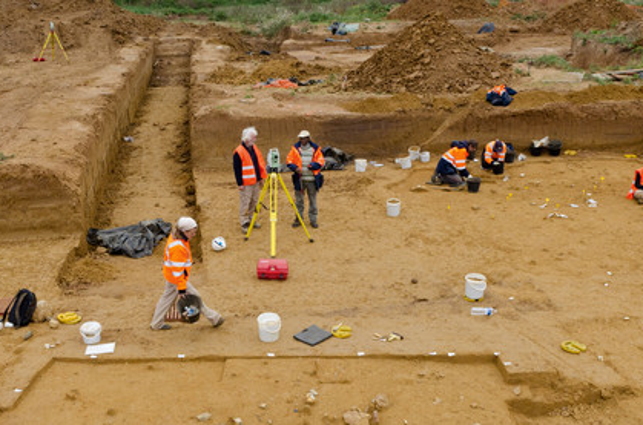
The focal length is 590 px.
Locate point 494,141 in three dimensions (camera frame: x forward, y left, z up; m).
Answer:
(13.26, -3.78, 1.54)

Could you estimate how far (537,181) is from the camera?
42.3 ft

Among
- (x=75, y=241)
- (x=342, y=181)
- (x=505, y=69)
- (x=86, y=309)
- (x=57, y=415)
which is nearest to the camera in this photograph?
(x=57, y=415)

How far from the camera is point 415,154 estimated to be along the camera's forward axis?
556 inches

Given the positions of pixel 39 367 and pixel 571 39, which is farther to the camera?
pixel 571 39

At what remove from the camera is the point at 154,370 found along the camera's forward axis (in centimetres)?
630

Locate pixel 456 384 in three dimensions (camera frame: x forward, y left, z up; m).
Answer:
(6.26, -1.41, -1.81)

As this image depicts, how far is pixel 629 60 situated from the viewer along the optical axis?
2024cm

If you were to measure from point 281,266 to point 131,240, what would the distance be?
2955mm

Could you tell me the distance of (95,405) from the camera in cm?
573

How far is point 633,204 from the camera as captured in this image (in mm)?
11484

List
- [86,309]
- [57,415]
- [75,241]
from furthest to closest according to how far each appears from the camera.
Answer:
[75,241]
[86,309]
[57,415]

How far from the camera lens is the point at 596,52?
21571 millimetres

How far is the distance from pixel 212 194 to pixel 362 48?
49.8 ft

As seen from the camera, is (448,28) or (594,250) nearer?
(594,250)

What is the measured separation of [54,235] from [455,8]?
28.0 meters

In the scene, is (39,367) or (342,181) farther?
(342,181)

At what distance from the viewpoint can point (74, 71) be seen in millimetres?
17791

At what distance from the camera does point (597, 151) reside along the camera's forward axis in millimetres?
14774

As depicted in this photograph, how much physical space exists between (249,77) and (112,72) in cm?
410

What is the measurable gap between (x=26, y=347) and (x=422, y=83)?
12390 mm

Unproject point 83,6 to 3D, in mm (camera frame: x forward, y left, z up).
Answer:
(27861, 11435, 9857)

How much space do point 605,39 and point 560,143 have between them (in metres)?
9.35
